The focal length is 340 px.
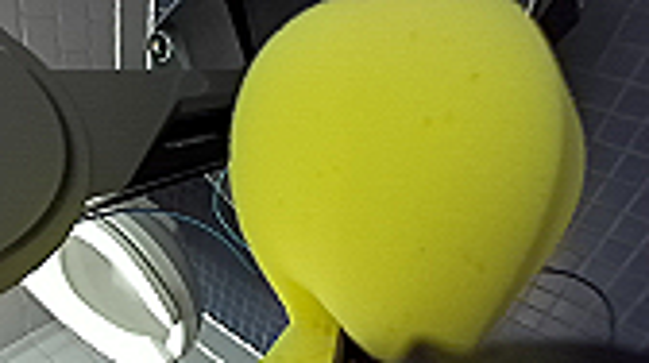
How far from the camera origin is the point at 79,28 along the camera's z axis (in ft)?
3.26

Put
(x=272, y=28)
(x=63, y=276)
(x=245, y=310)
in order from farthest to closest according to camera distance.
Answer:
(x=245, y=310)
(x=63, y=276)
(x=272, y=28)

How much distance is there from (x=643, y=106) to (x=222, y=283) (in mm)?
1146

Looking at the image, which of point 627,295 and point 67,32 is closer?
point 627,295

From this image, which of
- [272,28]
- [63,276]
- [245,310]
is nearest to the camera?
[272,28]

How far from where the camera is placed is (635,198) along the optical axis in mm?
606

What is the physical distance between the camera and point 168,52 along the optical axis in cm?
64.4

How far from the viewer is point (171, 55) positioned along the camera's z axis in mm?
644

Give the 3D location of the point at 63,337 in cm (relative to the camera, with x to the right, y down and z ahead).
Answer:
(-85.8, 52.4, 114.2)

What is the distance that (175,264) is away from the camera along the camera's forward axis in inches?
29.10

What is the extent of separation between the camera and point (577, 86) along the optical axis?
0.60m

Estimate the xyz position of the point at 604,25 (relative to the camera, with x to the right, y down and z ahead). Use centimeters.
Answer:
(48.4, -26.7, 56.0)

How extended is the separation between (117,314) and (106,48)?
2.671 feet

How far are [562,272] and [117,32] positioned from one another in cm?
137.8

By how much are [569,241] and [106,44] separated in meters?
1.36

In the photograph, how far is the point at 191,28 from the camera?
606mm

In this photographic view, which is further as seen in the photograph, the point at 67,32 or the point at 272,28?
the point at 67,32

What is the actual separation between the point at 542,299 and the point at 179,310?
790 mm

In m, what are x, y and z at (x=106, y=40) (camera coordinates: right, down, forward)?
(-0.661, -0.456, 1.059)

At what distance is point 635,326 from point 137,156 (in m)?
0.92

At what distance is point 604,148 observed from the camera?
60.8cm

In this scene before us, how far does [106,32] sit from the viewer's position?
1.05 meters

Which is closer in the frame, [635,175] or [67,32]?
[635,175]
